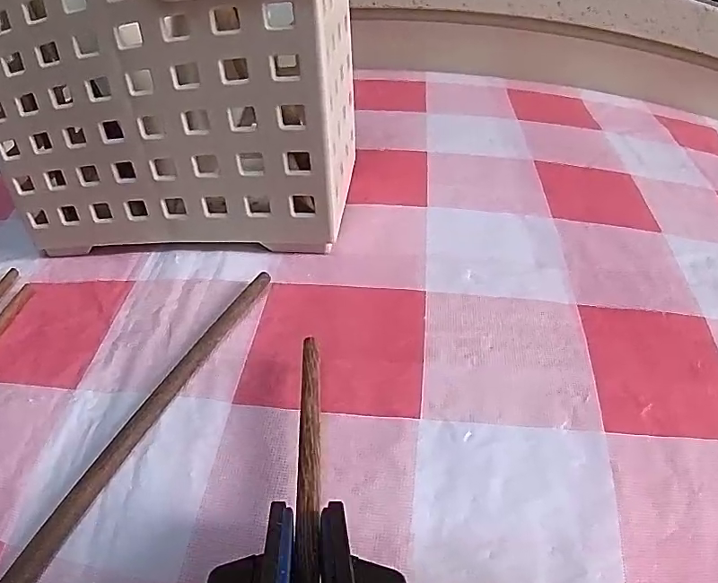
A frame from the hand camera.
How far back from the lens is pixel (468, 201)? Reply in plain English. Looks like 248 millimeters.
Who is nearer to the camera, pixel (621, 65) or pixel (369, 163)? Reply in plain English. Pixel (369, 163) is closest.
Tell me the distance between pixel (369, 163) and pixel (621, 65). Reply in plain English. It comes to 235 millimeters.
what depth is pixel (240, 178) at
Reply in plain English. About 197 millimeters.
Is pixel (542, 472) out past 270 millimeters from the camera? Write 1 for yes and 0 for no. 0
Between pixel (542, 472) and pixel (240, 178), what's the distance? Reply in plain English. 141 millimeters
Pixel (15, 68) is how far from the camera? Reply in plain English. The depth is 167 millimeters.
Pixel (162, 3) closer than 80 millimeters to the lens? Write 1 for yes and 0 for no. 0
